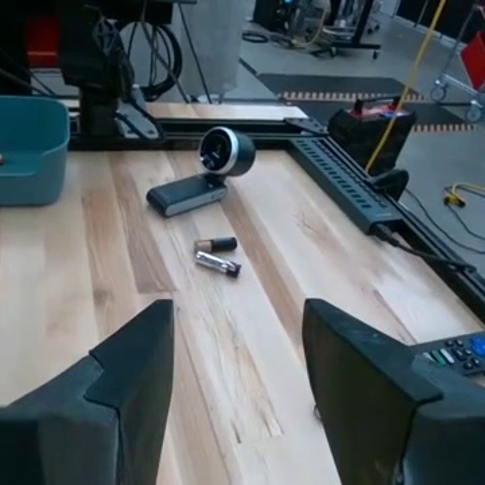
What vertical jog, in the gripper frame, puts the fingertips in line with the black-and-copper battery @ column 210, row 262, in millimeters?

down: 128 mm

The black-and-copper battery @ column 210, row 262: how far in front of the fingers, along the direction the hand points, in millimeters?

341 mm

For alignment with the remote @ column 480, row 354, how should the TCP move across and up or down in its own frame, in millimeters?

right: 256 mm / down: 183 mm

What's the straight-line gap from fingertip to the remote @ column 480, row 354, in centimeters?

40.1 cm

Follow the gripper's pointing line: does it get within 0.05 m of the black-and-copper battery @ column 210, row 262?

nope

